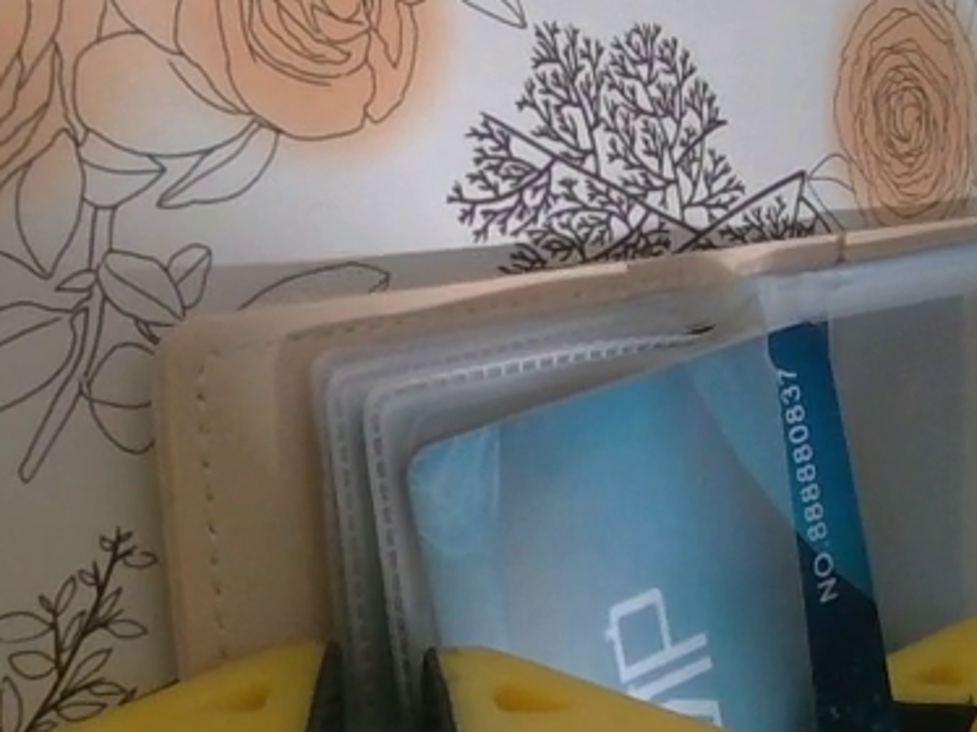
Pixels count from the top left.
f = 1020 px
If the goal is to move the gripper away from the tan card holder located at x=223, y=477, is the correct sideways direction left or right?
right

Approaching the tan card holder located at x=223, y=477: gripper up or down in frame?
up

